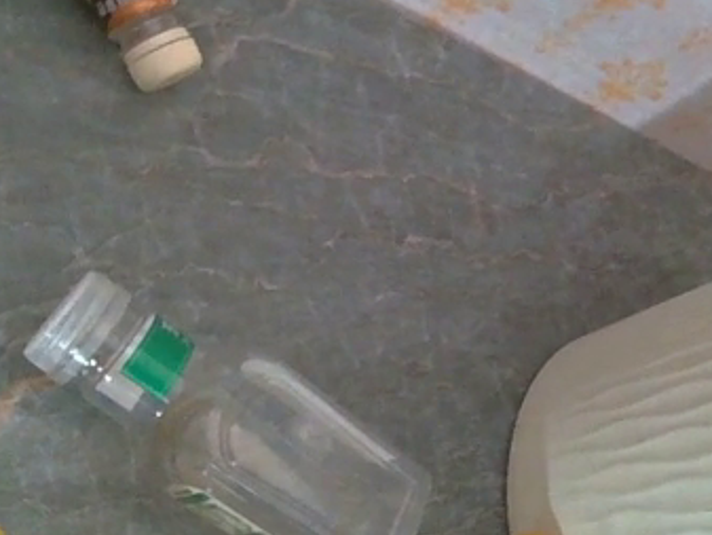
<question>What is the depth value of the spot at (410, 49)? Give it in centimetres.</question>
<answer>50.2cm</answer>
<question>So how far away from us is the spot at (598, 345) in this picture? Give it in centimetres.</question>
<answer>44.3cm</answer>
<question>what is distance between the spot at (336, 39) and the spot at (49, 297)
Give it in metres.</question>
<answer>0.222m</answer>
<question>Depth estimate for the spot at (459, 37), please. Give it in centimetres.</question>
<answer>53.0cm</answer>
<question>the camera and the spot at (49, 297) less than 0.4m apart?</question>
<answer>Yes</answer>
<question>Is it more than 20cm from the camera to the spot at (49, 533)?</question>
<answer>Yes</answer>
